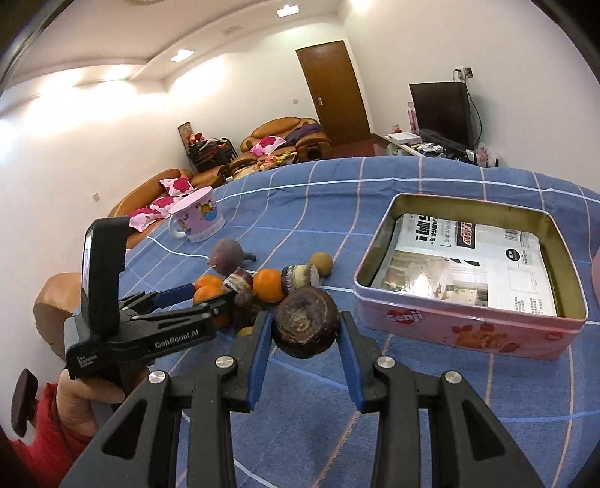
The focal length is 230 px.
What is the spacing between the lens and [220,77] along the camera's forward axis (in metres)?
3.10

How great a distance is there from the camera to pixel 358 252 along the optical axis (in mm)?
261

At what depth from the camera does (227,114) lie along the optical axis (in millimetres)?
3549

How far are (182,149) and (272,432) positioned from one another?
15.985 feet

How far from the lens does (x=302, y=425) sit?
0.13m

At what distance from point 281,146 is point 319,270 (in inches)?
135.55

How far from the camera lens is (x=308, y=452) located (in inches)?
4.42

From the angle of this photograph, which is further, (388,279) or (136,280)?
(136,280)

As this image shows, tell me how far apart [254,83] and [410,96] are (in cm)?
285.5

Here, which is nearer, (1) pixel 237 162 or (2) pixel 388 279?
(2) pixel 388 279

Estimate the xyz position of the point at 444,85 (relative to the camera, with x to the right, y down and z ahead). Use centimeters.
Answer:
(91.9, -112.3, 95.1)

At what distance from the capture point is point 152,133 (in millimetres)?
3036

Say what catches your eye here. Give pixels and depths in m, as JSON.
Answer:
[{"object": "dark brown round fruit", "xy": [306, 326], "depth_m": 0.105}, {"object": "pink tin", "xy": [465, 329], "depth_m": 0.123}]

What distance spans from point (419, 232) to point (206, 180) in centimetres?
340.1

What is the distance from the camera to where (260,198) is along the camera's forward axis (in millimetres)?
430

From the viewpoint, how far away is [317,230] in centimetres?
32.2

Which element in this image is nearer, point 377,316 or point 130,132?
point 377,316

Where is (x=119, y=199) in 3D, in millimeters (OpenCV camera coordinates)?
(-2659, -864, 2475)
